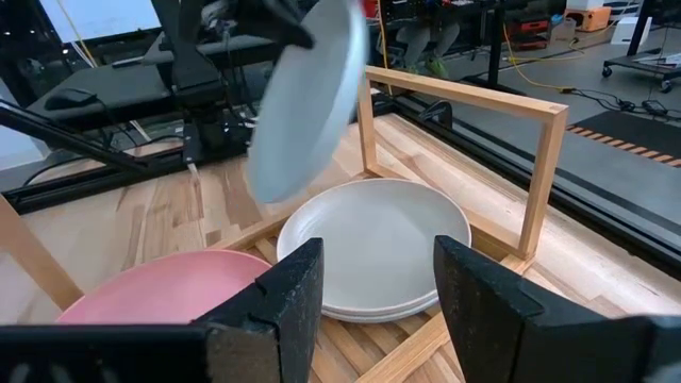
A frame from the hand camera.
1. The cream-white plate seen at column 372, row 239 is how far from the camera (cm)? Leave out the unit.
39.5
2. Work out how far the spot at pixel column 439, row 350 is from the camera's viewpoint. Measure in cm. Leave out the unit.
28.4
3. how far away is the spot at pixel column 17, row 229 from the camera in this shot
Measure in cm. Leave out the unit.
25.4
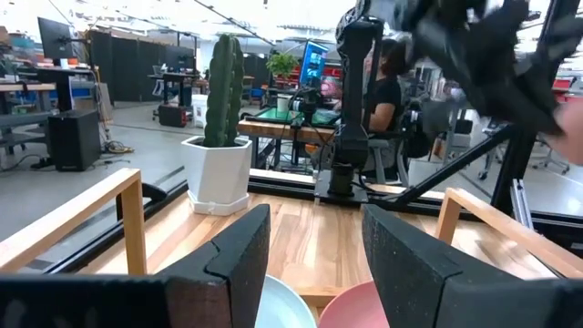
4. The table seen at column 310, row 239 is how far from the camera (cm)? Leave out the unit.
54.8
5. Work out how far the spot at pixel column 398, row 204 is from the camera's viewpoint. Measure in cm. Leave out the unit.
69.5
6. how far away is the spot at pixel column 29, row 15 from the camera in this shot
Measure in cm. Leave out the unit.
353.9
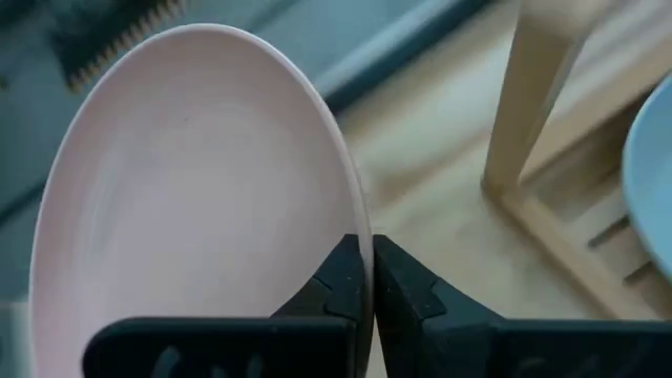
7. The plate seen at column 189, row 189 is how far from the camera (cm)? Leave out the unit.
15.4
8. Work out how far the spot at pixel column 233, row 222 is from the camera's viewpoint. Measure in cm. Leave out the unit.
14.3
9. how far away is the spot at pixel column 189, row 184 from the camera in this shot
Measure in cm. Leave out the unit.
15.4
